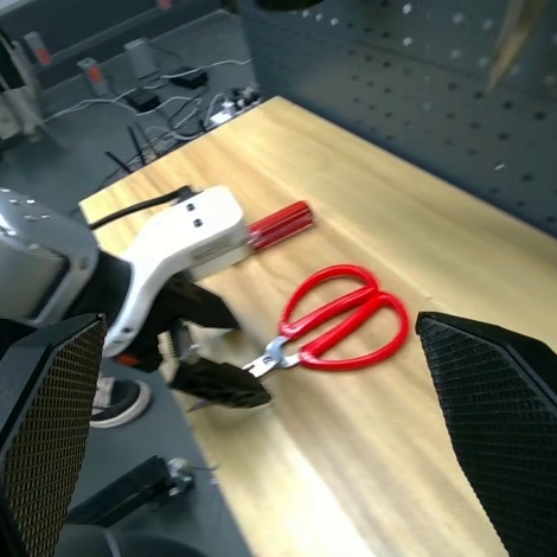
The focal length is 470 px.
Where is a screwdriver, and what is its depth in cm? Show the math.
Position in the image: (279, 222)
Edges: (274, 213), (286, 239)
Apparent span = sqrt((286 - 274)**2 + (239 - 213)**2) = 29 px
True span ~ 2.5 cm
Depth = focal length * true span / apparent span = 470 * 2.5 / 29 = 40.5 cm
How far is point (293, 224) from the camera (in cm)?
40.9
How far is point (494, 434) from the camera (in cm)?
7.7
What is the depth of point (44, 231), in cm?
22.8
